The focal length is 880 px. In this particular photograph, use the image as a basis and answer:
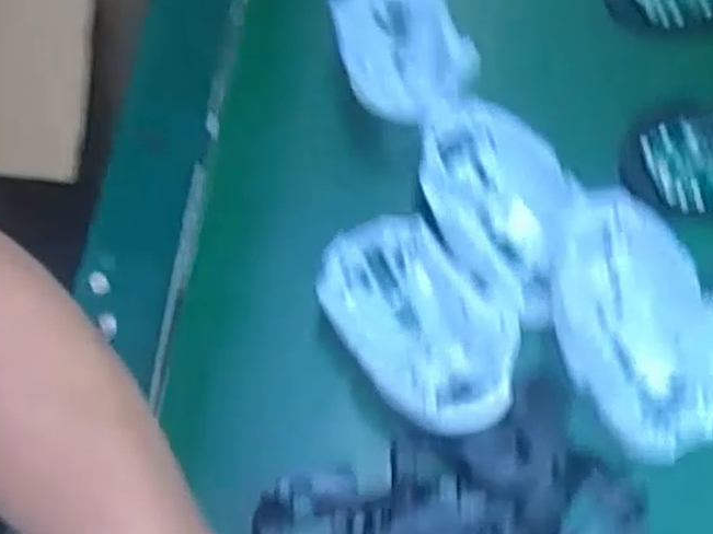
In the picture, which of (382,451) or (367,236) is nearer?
(382,451)

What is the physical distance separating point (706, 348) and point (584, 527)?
0.348 feet

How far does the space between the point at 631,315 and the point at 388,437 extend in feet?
0.424

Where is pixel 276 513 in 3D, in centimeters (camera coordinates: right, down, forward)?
(-3.5, 10.9, 38.8)

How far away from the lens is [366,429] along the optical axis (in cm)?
40.7

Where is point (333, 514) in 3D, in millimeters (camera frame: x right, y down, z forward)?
(-10, 111, 392)

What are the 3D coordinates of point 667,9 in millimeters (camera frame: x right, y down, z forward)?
(184, -153, 529)

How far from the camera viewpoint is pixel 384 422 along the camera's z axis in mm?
406

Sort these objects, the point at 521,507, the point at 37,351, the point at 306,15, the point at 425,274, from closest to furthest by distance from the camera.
1. the point at 37,351
2. the point at 521,507
3. the point at 425,274
4. the point at 306,15

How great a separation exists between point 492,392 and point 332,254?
0.104 m

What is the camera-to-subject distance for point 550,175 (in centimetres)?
46.0

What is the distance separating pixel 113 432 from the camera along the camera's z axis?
0.335 meters

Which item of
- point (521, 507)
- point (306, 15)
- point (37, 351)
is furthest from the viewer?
point (306, 15)

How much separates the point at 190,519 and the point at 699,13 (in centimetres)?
41.2

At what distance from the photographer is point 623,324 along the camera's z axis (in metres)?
0.421

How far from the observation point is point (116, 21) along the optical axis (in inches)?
22.02

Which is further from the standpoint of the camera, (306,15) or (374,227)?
(306,15)

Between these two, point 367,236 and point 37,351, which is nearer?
point 37,351

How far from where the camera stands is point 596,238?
1.366 feet

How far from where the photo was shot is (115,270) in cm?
44.8

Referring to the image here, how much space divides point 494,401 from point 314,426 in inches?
3.37

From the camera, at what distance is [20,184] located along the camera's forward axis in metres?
0.508

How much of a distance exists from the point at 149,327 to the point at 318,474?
0.383ft
